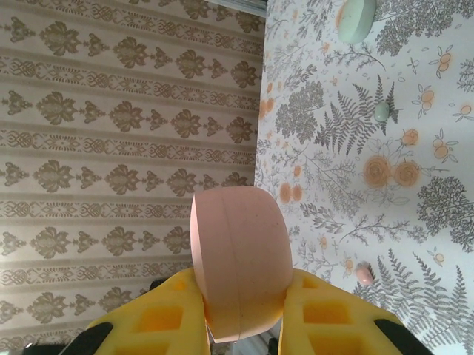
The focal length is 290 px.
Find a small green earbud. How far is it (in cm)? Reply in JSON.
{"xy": [381, 111], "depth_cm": 33.6}
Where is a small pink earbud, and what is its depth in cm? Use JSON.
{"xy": [363, 274], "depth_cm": 34.8}
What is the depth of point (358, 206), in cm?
37.6
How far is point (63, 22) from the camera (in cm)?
58.7
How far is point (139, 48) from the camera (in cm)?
64.4
